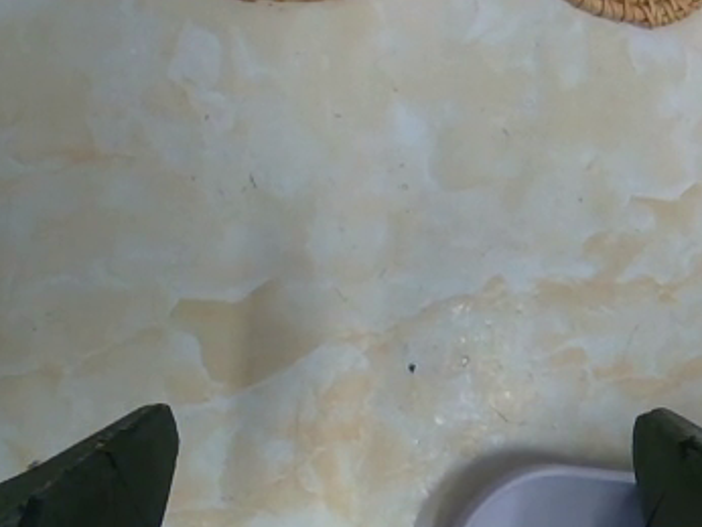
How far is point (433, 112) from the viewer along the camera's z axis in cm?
24.4

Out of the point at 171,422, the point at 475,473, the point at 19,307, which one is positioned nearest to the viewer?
the point at 171,422

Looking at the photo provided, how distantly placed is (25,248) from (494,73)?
145 mm

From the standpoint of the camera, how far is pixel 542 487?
247 mm

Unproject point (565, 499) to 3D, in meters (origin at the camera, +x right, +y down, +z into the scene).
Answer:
(0.070, 0.077, 0.249)

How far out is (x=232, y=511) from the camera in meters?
0.23

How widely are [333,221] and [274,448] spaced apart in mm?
69

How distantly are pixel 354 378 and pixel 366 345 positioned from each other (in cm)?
1.0

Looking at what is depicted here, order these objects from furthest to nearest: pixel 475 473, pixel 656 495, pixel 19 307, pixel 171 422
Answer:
pixel 475 473 > pixel 19 307 > pixel 171 422 > pixel 656 495

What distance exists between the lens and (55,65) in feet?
0.72

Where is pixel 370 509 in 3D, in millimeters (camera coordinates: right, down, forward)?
(6, 76, 238)

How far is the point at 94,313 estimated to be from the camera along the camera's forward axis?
0.725 feet

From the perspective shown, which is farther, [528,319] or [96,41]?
[528,319]

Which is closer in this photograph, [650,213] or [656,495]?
[656,495]

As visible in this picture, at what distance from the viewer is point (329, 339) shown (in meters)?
0.24

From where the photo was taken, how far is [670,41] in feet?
0.86

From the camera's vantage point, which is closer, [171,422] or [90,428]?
[171,422]

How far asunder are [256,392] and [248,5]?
0.361ft

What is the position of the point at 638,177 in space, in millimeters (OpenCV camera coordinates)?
(95, -28, 260)

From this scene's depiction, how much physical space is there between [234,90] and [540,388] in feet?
0.43

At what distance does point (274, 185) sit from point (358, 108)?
34 mm

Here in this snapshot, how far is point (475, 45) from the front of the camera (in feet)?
0.81

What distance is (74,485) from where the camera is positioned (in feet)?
0.35
